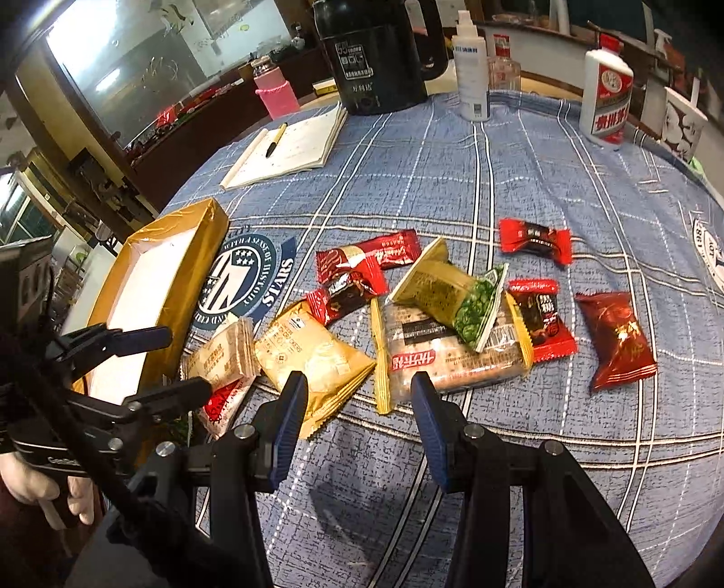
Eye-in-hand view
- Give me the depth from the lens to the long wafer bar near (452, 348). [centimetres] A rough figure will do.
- 15 cm
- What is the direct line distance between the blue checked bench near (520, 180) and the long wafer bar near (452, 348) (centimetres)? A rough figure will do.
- 19 cm
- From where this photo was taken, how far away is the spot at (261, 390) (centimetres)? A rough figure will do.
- 19 cm
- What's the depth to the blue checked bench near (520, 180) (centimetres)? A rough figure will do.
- 22 cm
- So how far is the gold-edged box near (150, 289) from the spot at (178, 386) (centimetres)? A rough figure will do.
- 27 cm
